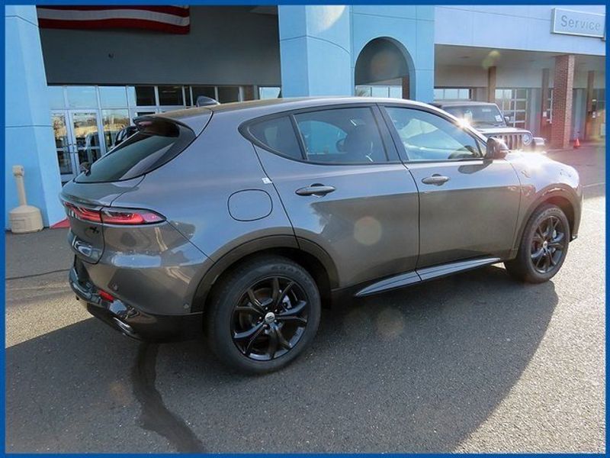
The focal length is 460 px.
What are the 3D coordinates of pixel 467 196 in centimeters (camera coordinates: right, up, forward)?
(130, 26, 371)

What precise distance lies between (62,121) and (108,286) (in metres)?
13.0

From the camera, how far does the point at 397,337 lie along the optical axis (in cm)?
353

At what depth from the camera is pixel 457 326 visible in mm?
3668

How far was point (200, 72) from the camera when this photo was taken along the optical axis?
14.7 metres

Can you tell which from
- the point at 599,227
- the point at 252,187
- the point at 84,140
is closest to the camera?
the point at 252,187

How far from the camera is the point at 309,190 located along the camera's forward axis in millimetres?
3053

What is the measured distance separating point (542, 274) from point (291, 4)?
7.09 m

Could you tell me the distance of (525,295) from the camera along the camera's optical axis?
4.18 m

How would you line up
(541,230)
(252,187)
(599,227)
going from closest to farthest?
(252,187) → (541,230) → (599,227)

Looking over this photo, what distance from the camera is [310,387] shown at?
2945 mm

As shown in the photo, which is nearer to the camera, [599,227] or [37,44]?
[599,227]

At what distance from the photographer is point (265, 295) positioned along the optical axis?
3057mm

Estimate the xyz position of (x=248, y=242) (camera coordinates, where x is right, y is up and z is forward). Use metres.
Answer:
(-0.34, -0.08, 2.83)

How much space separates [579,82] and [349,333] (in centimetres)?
2870

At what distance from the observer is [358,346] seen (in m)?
3.42

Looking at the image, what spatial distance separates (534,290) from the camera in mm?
4289

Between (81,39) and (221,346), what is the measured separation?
13041mm

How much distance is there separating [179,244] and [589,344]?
291 centimetres

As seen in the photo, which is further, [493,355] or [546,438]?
[493,355]

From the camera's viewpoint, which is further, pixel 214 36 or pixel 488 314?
pixel 214 36

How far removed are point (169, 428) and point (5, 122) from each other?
7285 mm

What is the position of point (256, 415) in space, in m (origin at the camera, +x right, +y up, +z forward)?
(-0.28, -1.08, 2.70)
